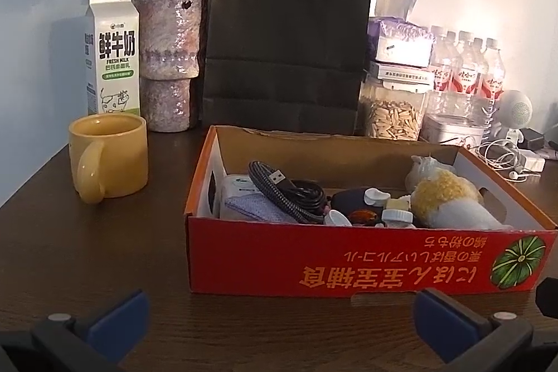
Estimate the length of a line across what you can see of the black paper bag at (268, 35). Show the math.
Real size ≈ 25.0 cm
Edges: (208, 30), (366, 45)
Size in the image = √((366 - 208)² + (45 - 30)²) = 159 px
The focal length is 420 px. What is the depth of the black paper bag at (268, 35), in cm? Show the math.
Distance from the camera = focal length · real size / size in the image = 420 · 25.0 / 159 = 66.0 cm
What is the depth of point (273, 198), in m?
0.356
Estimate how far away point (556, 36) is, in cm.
74.1
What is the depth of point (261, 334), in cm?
28.8
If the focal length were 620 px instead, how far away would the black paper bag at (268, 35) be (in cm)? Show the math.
Distance from the camera = focal length · real size / size in the image = 620 · 25.0 / 159 = 97.5 cm
